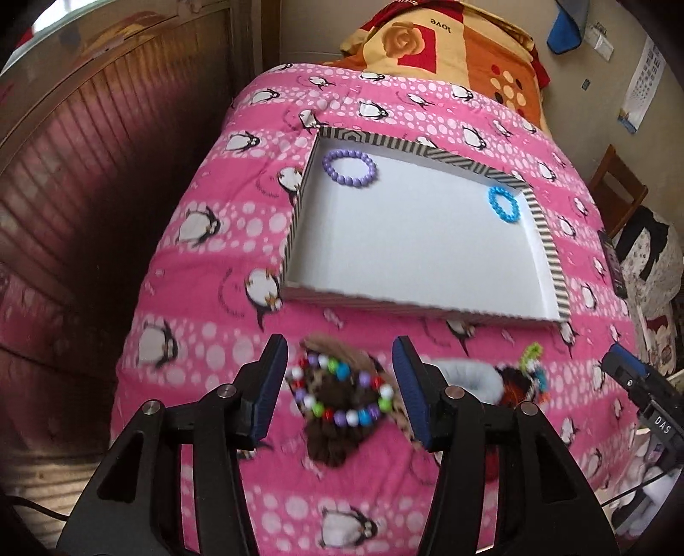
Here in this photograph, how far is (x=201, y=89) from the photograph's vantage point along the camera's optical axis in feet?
1.27

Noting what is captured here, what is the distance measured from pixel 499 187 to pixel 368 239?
0.812 ft

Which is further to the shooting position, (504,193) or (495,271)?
(504,193)

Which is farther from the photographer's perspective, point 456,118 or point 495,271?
point 456,118

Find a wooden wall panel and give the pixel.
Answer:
(86, 193)

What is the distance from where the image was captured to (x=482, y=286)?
265 millimetres

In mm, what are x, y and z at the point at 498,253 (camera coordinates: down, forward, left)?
(-34, 288, -202)

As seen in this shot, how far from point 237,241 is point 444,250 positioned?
8.73 inches

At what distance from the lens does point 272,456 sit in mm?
174

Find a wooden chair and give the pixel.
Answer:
[616, 193]

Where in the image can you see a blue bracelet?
(503, 204)

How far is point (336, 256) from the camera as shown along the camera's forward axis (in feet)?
0.84

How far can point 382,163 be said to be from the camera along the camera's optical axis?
0.32 meters

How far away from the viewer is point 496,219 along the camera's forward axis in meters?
0.31

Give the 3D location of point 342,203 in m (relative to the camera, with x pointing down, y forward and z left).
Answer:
(-0.086, 0.286, -0.004)

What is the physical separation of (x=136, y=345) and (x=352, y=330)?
0.693ft

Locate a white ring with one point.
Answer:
(470, 379)

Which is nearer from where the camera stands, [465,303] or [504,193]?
[465,303]

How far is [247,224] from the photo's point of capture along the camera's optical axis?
260mm

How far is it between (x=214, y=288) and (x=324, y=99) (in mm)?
354

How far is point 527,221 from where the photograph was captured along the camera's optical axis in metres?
0.32

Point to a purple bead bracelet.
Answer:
[349, 168]

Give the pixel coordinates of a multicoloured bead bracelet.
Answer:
[342, 396]
